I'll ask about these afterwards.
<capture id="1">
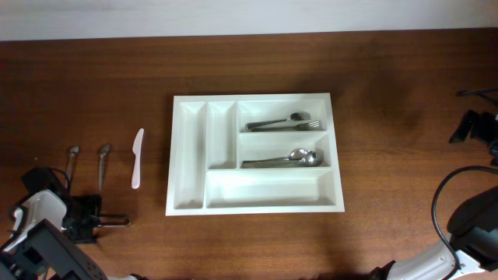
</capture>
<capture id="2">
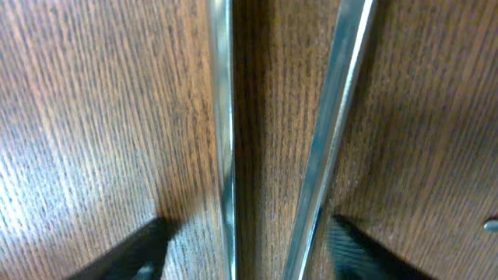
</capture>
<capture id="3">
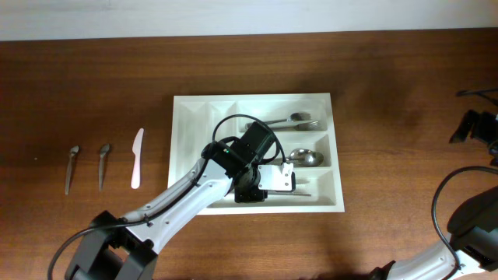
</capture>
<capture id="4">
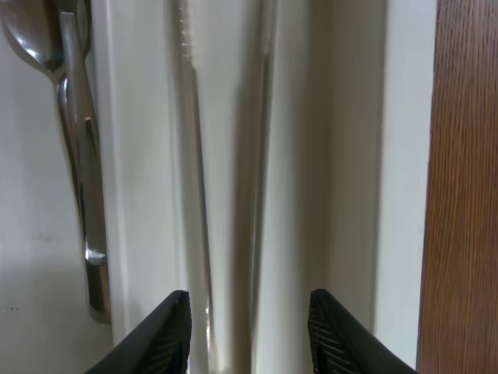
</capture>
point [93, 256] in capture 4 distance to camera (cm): 17.7
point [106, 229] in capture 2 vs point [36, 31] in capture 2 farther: point [106, 229] in capture 2
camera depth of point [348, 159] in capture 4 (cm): 14.0
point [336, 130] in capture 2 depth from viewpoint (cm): 8.1
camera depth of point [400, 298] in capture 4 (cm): 11.4
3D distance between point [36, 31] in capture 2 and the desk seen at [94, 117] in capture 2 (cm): 2.7
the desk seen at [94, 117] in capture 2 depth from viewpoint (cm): 7.9
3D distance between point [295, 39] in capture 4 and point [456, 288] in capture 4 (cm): 14.5
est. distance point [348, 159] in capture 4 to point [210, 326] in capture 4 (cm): 10.8
